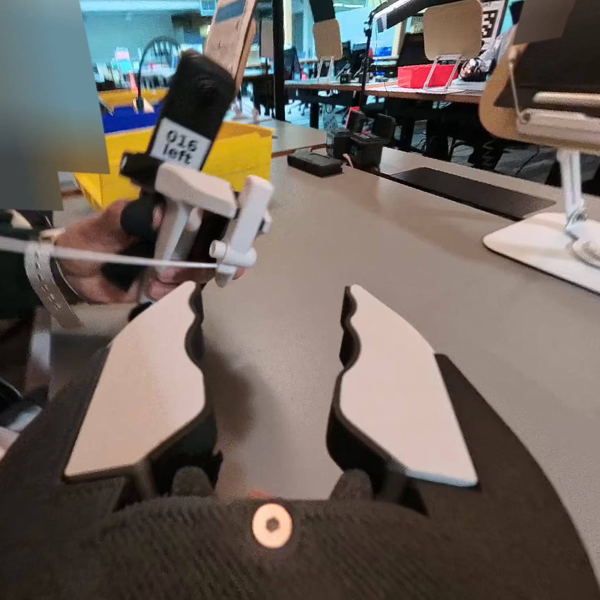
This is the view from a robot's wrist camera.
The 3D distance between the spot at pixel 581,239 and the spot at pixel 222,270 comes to 44.7 centimeters.
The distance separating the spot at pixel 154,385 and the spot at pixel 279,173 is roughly 67.0 centimeters.
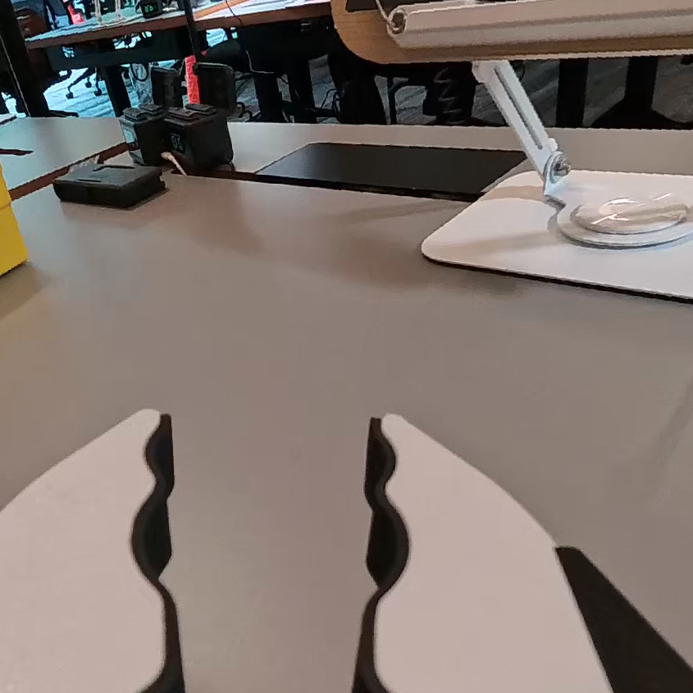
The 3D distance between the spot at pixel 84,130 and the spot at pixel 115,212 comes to 42.1 centimeters.
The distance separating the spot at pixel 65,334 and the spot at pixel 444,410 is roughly 27.9 centimeters.
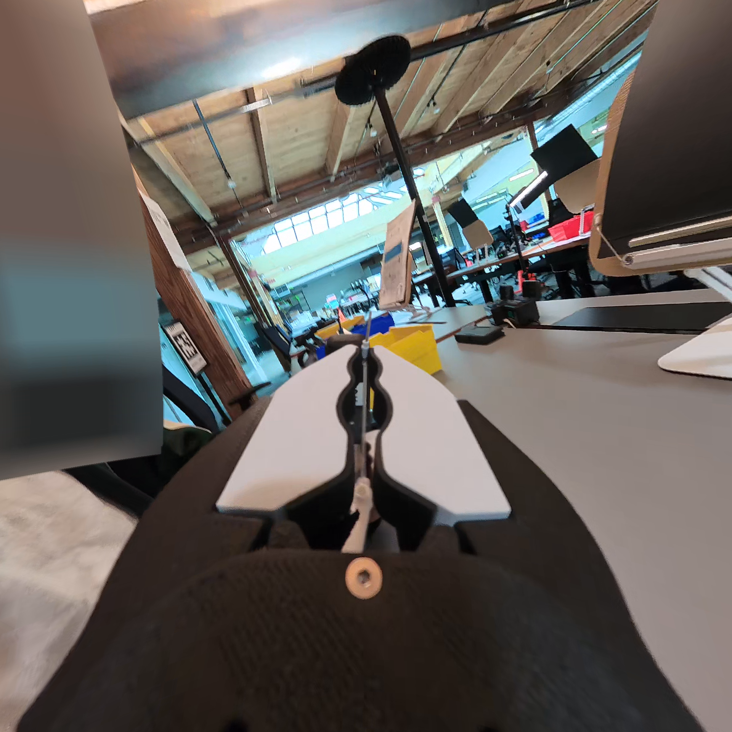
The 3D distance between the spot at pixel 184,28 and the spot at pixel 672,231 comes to 270.6 centimeters.
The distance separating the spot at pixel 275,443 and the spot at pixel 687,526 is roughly 28.2 centimeters.
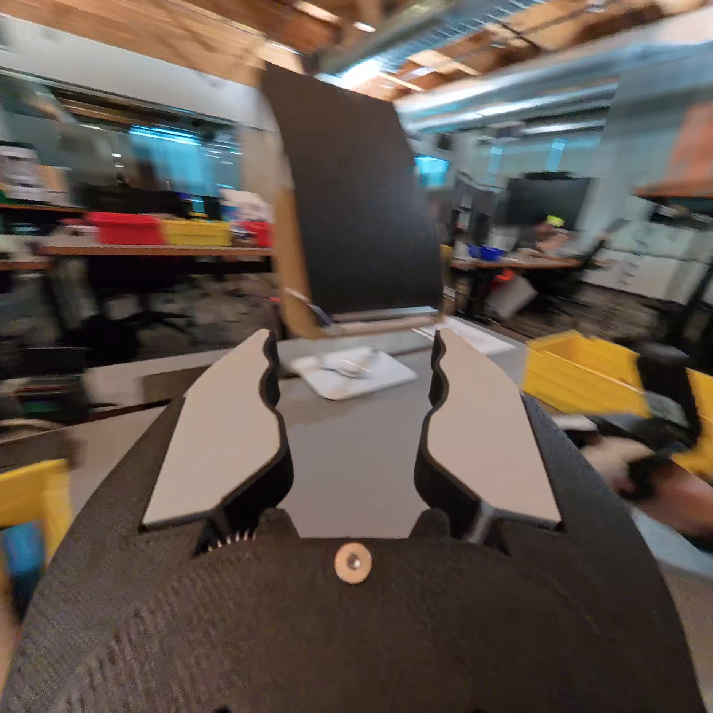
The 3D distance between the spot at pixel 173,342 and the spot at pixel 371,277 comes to 224.5 centimeters.
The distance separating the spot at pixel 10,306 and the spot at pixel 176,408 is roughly 370.3 centimeters.
